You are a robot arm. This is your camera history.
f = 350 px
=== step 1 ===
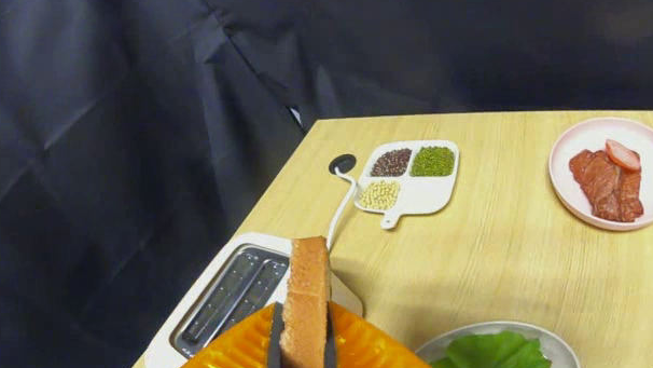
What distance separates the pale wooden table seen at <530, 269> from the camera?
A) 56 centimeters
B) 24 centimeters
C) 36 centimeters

C)

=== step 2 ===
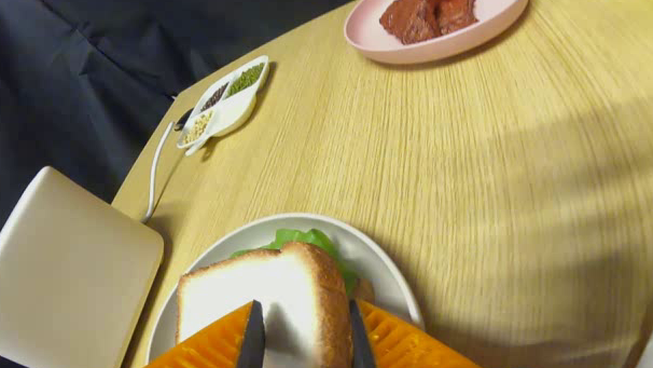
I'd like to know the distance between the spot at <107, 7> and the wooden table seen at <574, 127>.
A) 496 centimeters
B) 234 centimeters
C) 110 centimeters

C)

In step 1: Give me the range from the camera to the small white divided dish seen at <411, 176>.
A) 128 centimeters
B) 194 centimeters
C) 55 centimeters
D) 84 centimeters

C)

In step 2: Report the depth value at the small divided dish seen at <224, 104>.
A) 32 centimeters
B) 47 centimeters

B)

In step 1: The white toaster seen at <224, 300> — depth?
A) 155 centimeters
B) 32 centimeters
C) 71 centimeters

B)

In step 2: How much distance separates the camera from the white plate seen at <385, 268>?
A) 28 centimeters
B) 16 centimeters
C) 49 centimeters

B)

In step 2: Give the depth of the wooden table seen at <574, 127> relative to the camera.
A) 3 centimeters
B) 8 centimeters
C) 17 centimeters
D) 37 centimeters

C)

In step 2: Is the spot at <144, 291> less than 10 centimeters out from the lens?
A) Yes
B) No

B)

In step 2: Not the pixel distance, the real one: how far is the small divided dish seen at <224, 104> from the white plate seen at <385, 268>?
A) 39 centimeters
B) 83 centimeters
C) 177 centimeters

A)

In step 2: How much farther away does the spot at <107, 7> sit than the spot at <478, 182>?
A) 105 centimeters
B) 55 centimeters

B)

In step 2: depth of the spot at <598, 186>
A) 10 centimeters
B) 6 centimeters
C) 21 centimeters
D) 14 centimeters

D)

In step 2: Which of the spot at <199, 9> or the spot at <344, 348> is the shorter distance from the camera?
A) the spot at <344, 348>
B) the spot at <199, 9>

A)

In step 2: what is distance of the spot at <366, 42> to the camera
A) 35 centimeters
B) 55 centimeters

A)

